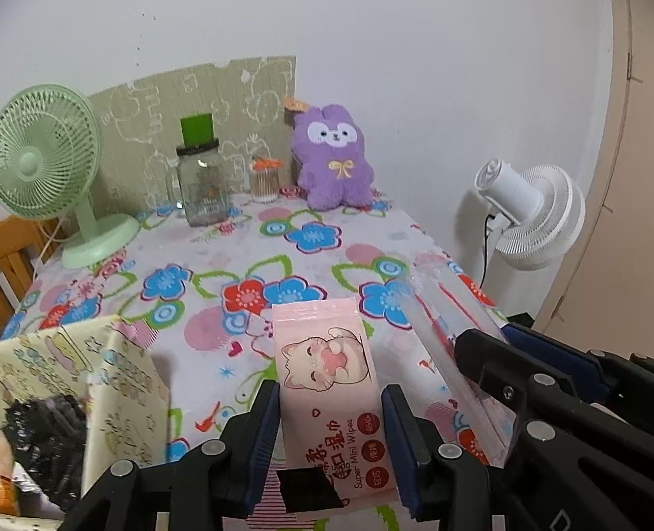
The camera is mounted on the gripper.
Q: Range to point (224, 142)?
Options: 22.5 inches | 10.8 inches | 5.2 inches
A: 22.5 inches
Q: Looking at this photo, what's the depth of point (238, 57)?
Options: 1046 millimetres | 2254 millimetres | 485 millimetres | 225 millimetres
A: 485 millimetres
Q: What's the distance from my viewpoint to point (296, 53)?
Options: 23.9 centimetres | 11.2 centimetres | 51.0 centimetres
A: 51.0 centimetres
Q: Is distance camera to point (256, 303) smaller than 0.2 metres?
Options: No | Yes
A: No
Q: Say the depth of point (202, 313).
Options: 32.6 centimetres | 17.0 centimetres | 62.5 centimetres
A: 32.6 centimetres
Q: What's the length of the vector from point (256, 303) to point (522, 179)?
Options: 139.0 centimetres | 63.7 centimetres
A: 63.7 centimetres
